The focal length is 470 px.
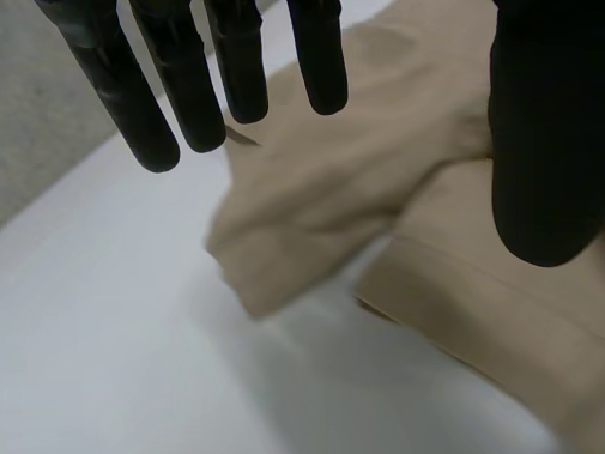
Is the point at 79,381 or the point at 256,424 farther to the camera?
the point at 79,381

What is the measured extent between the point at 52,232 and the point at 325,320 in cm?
40.0

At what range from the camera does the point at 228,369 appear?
0.791 ft

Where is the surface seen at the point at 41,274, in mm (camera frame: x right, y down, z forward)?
(-247, 45, 449)

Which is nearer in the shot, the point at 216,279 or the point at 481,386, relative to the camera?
the point at 481,386

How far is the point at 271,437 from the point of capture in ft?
0.665

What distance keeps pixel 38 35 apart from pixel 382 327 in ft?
1.941

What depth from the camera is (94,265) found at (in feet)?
1.323

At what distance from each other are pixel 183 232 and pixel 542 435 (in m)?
0.275

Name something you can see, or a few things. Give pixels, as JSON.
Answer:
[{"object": "rumpled hem", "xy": [279, 258]}]

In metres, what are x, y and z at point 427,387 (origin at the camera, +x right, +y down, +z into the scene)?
(0.049, 0.064, 0.184)

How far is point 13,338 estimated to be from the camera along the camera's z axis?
0.387 meters

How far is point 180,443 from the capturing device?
22.5cm

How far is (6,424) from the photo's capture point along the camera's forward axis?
0.311 meters

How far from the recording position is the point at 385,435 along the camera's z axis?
0.180 meters

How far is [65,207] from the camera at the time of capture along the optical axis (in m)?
0.551

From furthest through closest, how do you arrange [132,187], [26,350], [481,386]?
[132,187], [26,350], [481,386]

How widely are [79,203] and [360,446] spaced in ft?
1.504
